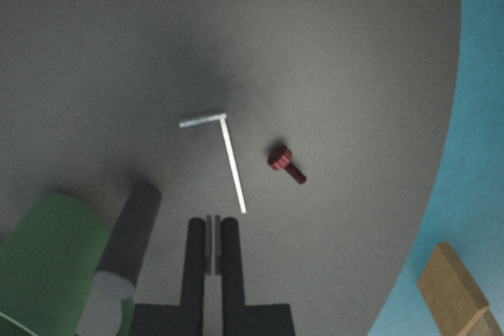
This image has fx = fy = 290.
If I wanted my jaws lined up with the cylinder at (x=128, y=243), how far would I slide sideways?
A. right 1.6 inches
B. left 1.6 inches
B

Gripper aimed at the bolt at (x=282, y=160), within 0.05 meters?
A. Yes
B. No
A

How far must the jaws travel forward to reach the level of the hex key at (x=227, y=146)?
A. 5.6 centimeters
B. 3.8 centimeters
A

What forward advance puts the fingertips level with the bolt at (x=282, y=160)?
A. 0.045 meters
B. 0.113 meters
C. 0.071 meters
A

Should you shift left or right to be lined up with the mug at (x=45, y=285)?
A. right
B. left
B

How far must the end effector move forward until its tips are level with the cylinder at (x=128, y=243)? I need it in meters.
0.007 meters

